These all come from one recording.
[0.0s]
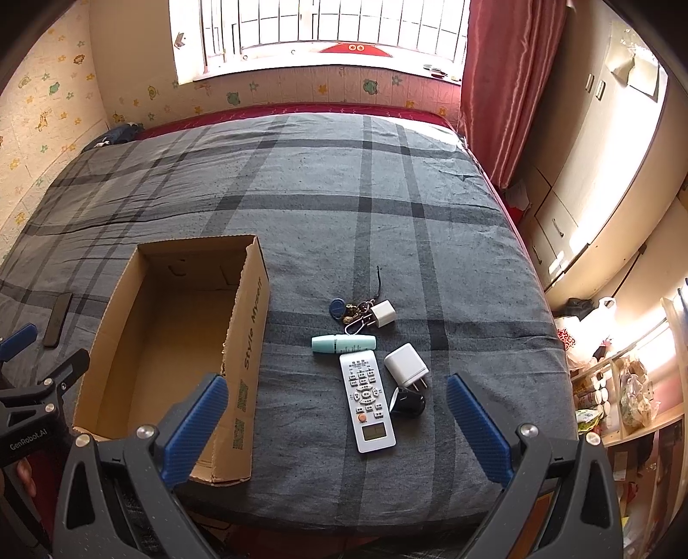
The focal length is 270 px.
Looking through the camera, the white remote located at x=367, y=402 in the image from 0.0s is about 0.313 meters away.
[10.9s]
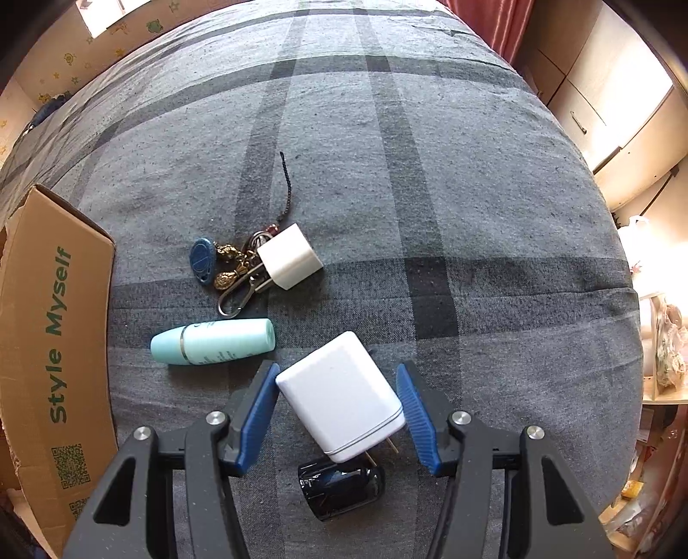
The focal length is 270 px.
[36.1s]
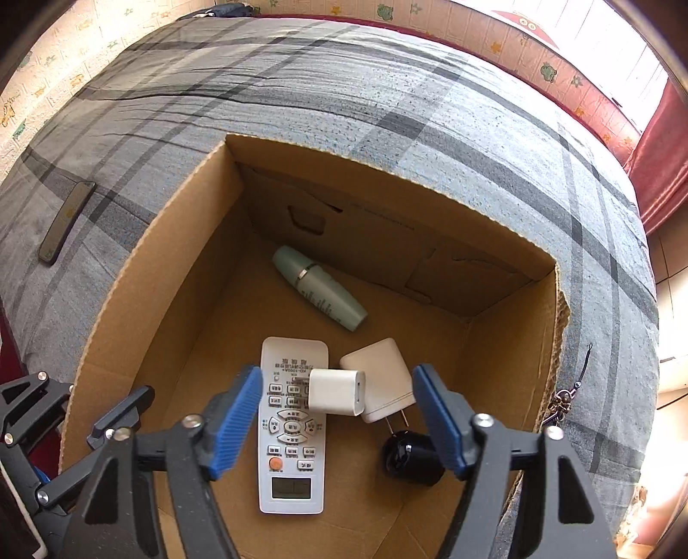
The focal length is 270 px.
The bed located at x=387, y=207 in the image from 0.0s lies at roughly 0.546 meters from the camera.
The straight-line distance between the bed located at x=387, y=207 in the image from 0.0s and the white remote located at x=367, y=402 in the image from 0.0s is 0.409 meters.
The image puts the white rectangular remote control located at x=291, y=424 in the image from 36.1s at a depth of 0.163 meters.
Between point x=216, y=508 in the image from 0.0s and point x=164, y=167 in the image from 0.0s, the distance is 0.949 meters.
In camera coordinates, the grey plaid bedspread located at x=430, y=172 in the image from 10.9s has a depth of 0.181 meters.
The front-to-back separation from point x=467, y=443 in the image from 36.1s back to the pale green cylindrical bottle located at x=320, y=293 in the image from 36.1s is 0.134 meters.
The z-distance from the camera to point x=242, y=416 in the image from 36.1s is 0.083 meters.
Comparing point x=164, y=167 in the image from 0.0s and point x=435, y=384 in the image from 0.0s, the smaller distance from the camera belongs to point x=435, y=384 in the image from 0.0s.
